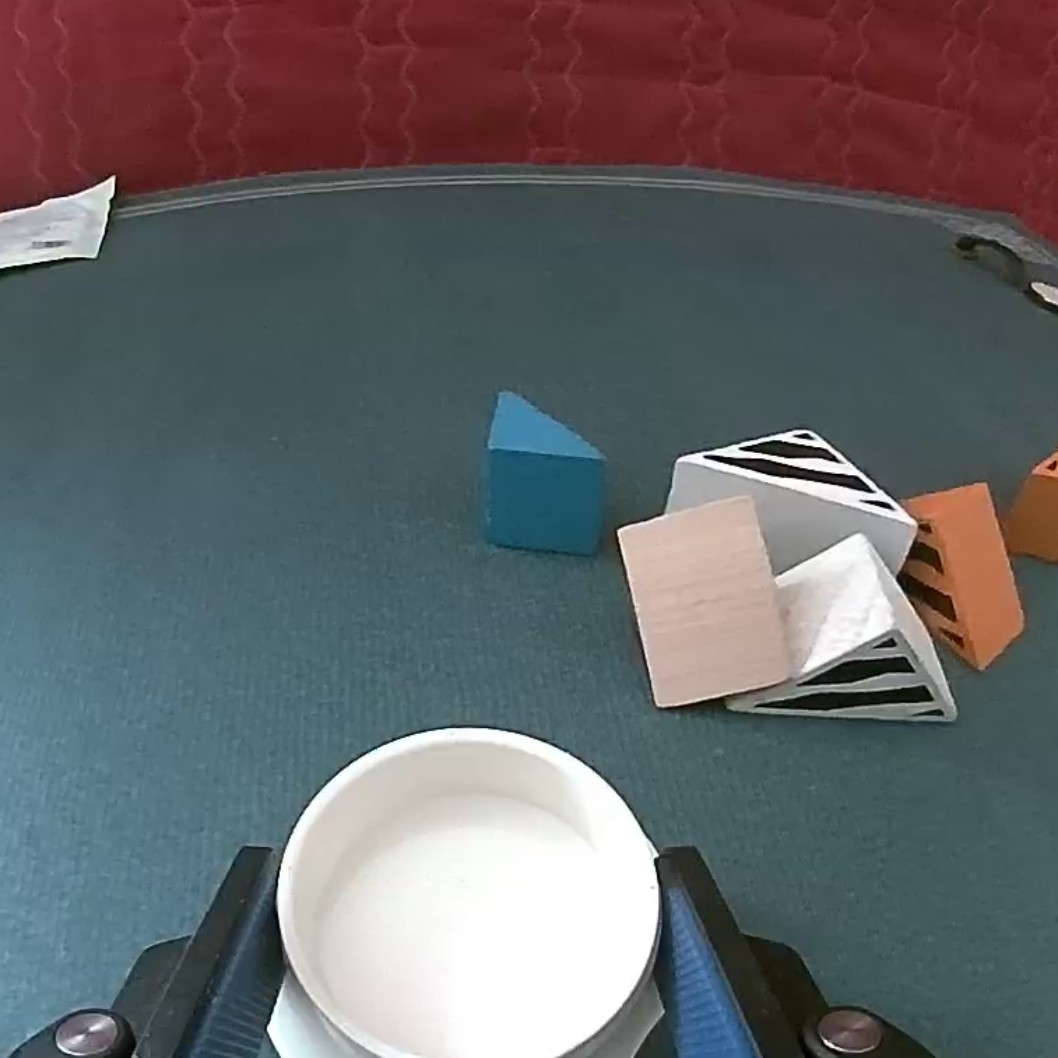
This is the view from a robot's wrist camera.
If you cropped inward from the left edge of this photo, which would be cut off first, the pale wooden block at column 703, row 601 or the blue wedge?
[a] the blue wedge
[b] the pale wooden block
a
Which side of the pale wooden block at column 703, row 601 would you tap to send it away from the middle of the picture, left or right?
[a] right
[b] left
b
